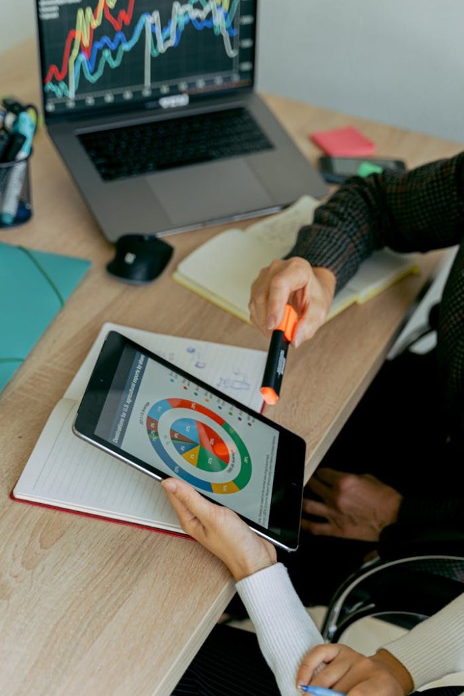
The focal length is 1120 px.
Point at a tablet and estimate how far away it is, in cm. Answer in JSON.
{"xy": [194, 438], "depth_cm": 94.3}
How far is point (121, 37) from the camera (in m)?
1.20
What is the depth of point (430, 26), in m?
1.72
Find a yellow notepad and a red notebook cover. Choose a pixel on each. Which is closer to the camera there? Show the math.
Yellow notepad: at (268, 243), depth ~ 121.3 cm
Red notebook cover: at (98, 517), depth ~ 91.5 cm
Compare the depths: 91.5 < 121.3
Answer: red notebook cover
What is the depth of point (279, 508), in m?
0.93
